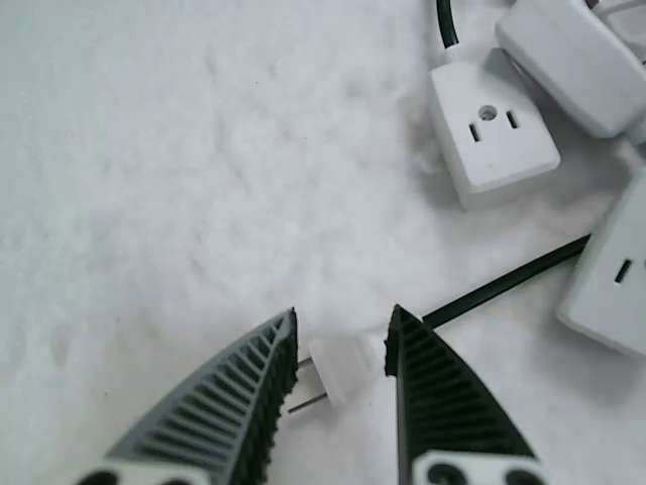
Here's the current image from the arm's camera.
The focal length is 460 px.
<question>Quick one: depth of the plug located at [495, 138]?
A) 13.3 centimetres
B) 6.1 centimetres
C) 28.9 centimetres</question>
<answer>A</answer>
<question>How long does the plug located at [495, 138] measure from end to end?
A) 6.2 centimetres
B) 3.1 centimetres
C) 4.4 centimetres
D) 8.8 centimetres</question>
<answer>C</answer>
